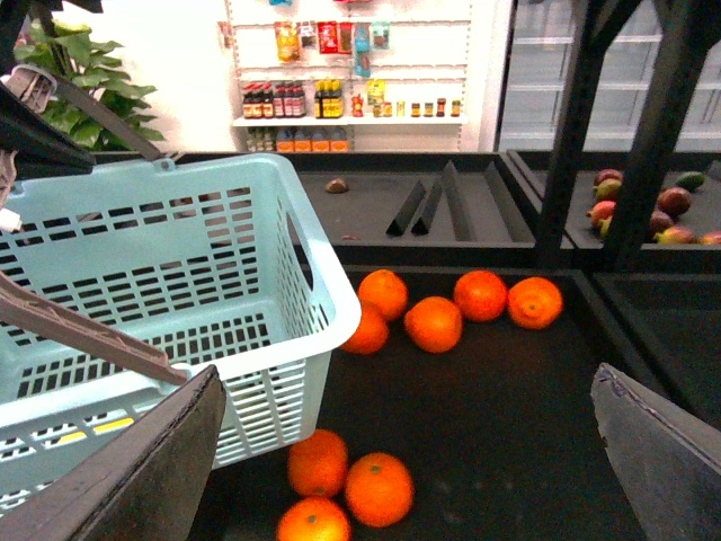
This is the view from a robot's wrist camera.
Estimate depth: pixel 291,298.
About 486 millimetres.
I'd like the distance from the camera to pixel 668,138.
About 696 millimetres.
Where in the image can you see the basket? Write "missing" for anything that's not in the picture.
328,283
